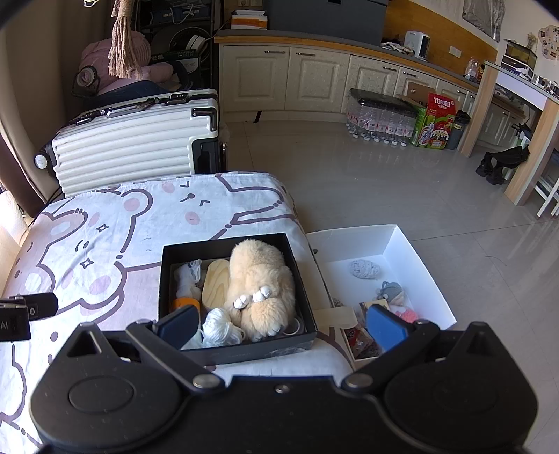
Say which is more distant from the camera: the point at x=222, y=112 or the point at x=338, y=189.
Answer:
In terms of distance to the camera, between the point at x=222, y=112 and the point at x=338, y=189 the larger belongs to the point at x=222, y=112.
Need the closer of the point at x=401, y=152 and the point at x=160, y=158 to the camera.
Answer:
Between the point at x=401, y=152 and the point at x=160, y=158, the one that comes first in depth is the point at x=160, y=158.
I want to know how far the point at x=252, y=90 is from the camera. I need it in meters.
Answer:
In camera coordinates, the point at x=252, y=90 has a depth of 1.21m.
